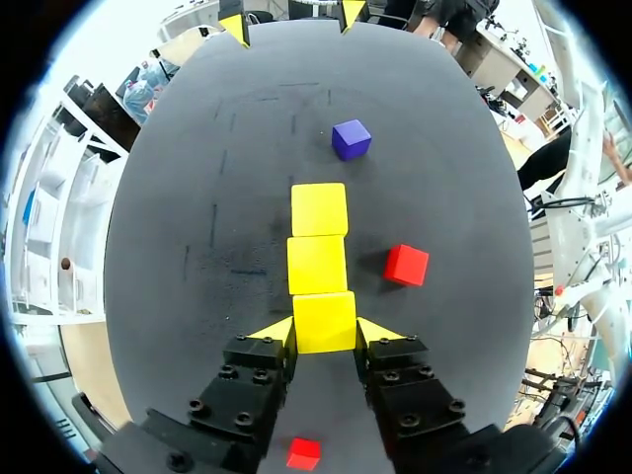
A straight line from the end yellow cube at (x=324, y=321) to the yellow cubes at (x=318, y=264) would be 2.9 cm long.
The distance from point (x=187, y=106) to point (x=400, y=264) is 39.2 cm.
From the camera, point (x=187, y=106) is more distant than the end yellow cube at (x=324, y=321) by 13.7 cm.
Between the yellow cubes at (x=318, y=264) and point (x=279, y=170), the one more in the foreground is the yellow cubes at (x=318, y=264).
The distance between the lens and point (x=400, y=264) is 17.2 cm.
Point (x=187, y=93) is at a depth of 24.3 cm.
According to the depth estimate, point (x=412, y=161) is 22.6 cm from the camera.
